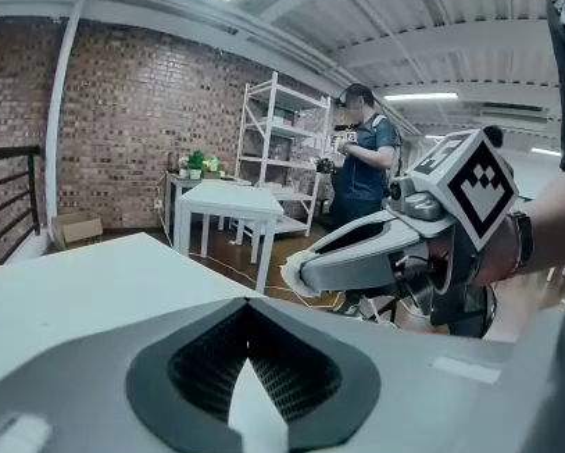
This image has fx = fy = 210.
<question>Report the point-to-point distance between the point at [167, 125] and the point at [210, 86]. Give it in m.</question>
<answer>0.66</answer>
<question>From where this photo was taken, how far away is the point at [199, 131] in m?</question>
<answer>1.96</answer>
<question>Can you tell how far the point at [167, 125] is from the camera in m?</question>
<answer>1.74</answer>
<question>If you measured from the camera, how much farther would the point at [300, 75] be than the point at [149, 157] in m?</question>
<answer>0.70</answer>
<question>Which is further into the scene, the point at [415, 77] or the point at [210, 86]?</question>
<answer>point at [415, 77]</answer>
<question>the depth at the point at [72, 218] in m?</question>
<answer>1.18</answer>
